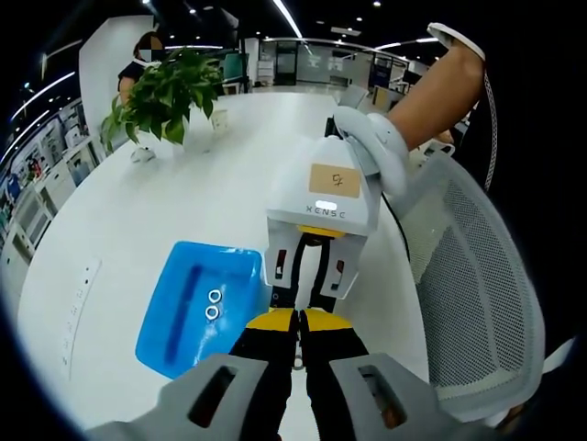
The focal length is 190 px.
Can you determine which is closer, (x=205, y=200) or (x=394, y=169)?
(x=394, y=169)

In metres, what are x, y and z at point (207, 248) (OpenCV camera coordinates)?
(-0.112, 0.035, 0.223)

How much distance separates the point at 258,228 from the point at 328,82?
654.0 centimetres

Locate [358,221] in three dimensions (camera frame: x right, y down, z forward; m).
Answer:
(0.032, 0.001, 0.098)

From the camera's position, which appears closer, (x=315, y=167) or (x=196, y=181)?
(x=315, y=167)

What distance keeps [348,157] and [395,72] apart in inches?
243.29

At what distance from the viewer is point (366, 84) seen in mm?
4705

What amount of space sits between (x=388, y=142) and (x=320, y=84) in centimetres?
666.5

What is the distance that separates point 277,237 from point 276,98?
1299mm

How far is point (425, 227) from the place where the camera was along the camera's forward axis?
12.17 inches

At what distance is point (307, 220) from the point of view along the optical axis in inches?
4.03

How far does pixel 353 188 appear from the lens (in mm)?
99

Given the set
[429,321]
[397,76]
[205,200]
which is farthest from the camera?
[397,76]

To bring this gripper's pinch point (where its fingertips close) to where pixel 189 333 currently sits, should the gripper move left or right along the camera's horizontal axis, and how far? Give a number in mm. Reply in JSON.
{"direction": "left", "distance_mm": 138}

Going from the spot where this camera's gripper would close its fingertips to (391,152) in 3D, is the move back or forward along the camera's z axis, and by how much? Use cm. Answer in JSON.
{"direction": "back", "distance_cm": 2.1}

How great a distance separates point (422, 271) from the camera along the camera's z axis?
291 millimetres

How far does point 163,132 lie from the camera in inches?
15.18

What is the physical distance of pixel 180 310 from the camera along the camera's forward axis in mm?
202

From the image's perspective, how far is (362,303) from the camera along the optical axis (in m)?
0.23

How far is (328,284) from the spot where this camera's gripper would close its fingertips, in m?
0.05

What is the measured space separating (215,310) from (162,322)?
0.07 m

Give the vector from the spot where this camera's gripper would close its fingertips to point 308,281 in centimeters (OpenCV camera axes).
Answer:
(1.2, 2.4, 13.9)

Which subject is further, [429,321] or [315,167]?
[429,321]

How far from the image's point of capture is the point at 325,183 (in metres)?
0.10

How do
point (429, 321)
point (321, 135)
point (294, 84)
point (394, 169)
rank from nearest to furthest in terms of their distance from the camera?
point (394, 169)
point (429, 321)
point (321, 135)
point (294, 84)

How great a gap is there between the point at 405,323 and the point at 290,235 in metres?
0.20

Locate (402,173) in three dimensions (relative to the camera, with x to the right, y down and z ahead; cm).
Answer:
(6.0, -2.7, 9.7)
